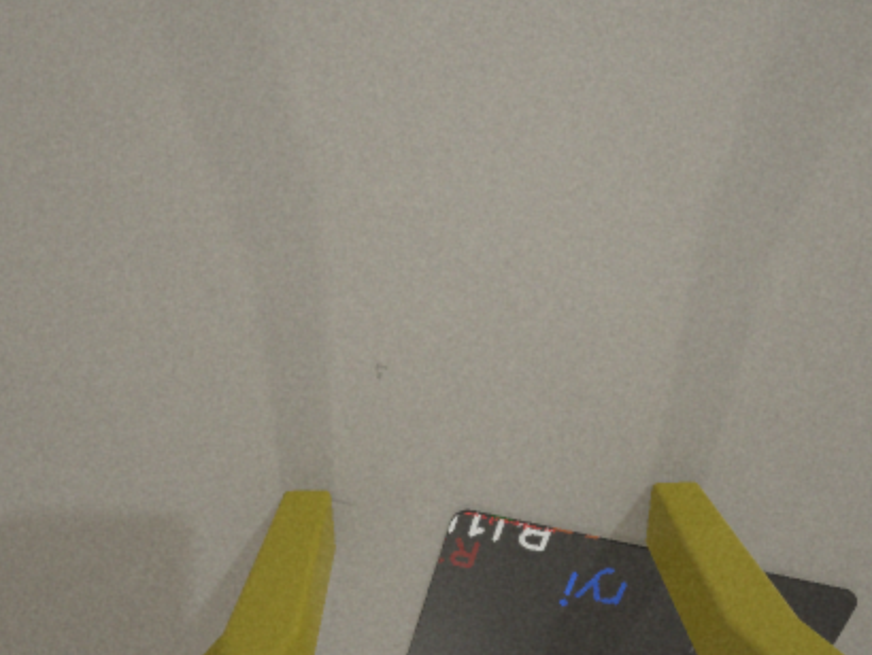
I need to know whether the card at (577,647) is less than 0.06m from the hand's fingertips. Yep.
